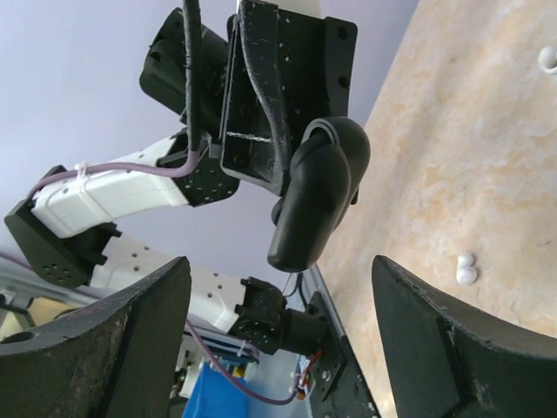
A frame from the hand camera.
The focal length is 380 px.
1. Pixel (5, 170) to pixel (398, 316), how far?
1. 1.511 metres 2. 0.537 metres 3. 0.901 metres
3. 0.901 metres
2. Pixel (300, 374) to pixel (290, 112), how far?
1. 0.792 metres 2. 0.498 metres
2. 0.498 metres
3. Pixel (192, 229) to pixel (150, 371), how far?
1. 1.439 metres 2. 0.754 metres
2. 0.754 metres
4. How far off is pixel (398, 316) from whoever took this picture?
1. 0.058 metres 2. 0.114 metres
2. 0.114 metres
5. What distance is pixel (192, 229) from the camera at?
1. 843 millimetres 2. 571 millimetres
1. 843 millimetres
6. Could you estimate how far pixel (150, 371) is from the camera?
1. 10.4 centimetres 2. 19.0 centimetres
1. 10.4 centimetres
